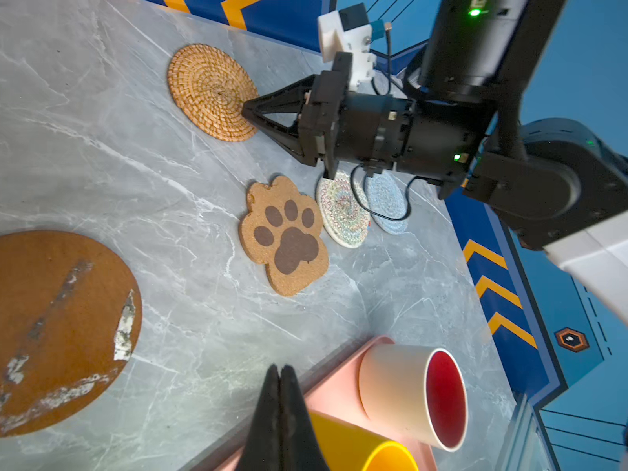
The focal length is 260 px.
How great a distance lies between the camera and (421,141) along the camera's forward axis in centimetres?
22.1

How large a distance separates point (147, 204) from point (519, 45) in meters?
0.277

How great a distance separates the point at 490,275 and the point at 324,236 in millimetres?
513

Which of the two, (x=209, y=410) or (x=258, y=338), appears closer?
(x=209, y=410)

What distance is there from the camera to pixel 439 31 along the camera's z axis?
0.190m

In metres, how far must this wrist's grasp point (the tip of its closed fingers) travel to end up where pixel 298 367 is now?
0.194

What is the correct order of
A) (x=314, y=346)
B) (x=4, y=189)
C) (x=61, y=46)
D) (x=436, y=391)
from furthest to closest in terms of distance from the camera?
(x=436, y=391) → (x=314, y=346) → (x=61, y=46) → (x=4, y=189)

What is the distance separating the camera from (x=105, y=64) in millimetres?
207

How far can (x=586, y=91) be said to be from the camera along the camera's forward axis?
1.689ft

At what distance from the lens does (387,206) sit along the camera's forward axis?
448mm

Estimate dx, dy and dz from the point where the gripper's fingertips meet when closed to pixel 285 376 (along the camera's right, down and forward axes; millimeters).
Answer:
(3, -7, -9)

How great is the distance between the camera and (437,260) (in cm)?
53.4

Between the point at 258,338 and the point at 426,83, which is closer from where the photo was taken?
the point at 426,83

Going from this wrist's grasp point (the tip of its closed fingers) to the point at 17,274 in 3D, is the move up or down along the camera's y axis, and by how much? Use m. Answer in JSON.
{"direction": "up", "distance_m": 0.027}

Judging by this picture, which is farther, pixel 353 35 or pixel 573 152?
pixel 353 35

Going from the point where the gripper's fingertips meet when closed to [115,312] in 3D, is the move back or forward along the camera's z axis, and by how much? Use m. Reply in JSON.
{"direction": "forward", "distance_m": 0.073}

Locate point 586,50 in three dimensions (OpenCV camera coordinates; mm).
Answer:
(455, -292, 504)

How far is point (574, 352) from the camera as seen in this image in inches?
23.53

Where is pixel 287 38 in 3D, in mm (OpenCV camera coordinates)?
(-43, -289, 406)

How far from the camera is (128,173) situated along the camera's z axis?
0.201 meters

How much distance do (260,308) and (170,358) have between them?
0.287 feet

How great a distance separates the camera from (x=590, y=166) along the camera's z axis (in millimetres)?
183

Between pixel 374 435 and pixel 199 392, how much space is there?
13.4 centimetres

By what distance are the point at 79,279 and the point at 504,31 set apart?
306 millimetres

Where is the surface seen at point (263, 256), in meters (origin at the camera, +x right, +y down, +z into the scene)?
(-0.053, 0.020, 0.265)

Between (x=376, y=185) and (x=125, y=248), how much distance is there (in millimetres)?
363

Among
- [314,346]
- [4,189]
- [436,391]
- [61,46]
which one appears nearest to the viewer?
[4,189]
